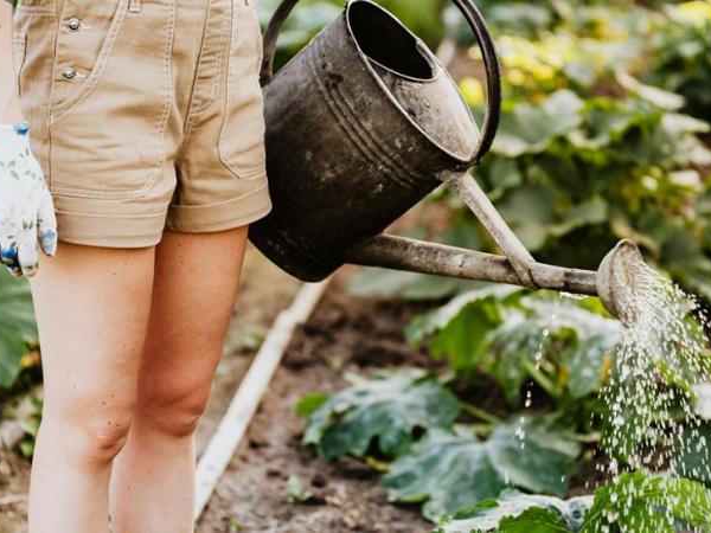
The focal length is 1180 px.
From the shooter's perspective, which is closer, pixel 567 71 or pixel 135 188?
pixel 135 188

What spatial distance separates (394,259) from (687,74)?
417 centimetres

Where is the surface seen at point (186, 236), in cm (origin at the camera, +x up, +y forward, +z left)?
(5, 184, 26)

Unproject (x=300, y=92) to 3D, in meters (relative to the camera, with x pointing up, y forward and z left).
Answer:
(0.30, 2.04, 0.10)

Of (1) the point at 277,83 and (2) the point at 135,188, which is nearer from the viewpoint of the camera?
(2) the point at 135,188

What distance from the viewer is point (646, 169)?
424 centimetres

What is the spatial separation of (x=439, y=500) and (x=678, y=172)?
2490 mm

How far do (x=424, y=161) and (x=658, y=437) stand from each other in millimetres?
1369

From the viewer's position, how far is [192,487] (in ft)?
6.89

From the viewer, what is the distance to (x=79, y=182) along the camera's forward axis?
1.65m

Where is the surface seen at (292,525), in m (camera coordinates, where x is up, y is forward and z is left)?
(-0.61, 2.78, 0.15)

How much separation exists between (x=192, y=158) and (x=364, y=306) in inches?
102

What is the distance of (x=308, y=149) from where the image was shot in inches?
79.7

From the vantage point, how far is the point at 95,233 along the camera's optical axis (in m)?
1.66

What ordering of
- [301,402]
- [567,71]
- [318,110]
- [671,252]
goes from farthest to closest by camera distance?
[567,71], [671,252], [301,402], [318,110]

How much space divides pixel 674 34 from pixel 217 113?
5109mm

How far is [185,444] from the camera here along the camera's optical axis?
206 centimetres

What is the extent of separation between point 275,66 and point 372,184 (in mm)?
3948

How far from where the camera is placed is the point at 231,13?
1.74 metres

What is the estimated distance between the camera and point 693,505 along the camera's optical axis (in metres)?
2.04

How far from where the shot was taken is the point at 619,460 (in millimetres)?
2854

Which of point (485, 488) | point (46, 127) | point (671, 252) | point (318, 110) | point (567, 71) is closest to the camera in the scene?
point (46, 127)
